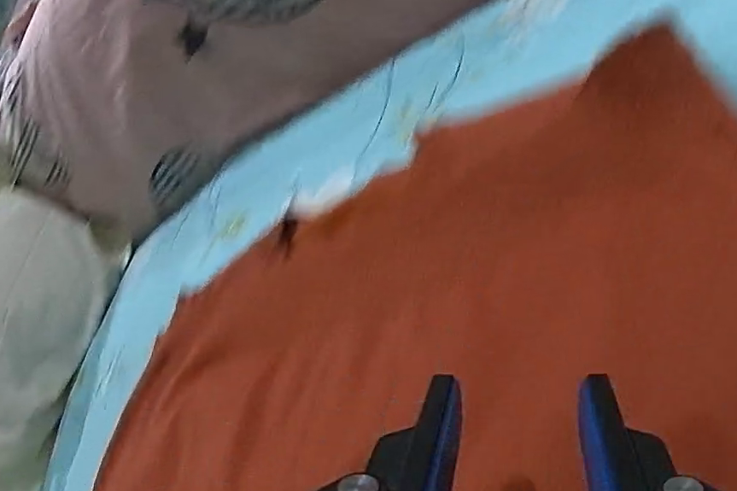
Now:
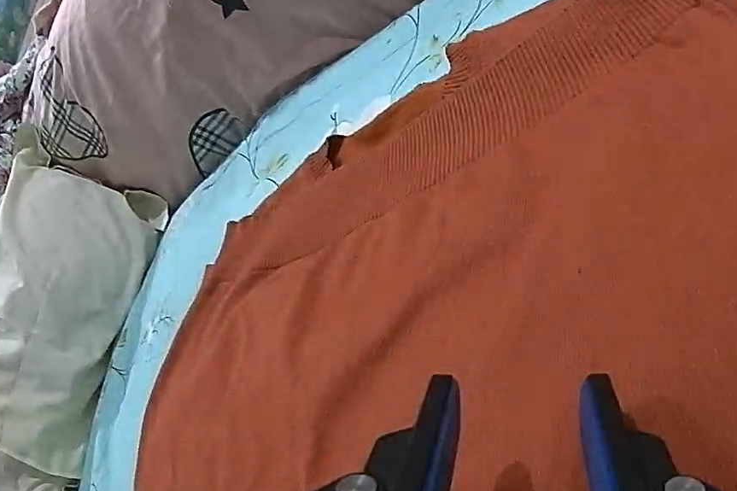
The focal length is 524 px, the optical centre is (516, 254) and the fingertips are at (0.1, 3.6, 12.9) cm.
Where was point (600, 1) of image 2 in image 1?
[596, 106]
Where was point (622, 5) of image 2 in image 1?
[622, 112]
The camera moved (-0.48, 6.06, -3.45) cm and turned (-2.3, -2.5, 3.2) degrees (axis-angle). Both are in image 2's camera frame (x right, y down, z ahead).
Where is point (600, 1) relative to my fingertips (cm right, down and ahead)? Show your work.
Same point in image 1: (596, 106)
Lens distortion: too large to triangulate
Estimated depth ≈ 24.5 cm
Right of the camera ≈ 4.3 cm
Down from the camera ≈ -13.0 cm
Offset = (right, down, depth) - fingertips = (4.3, -13.0, 24.5) - (0.1, 3.6, 12.9) = (4.2, -16.6, 11.6) cm
Between the fingers? no
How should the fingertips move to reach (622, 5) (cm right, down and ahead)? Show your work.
Same point in image 1: (622, 112)
Lens distortion: too large to triangulate
Estimated depth ≈ 23.7 cm
Right of the camera ≈ 5.3 cm
Down from the camera ≈ -12.4 cm
Offset = (right, down, depth) - fingertips = (5.3, -12.4, 23.7) - (0.1, 3.6, 12.9) = (5.2, -16.0, 10.8) cm
Between the fingers? no
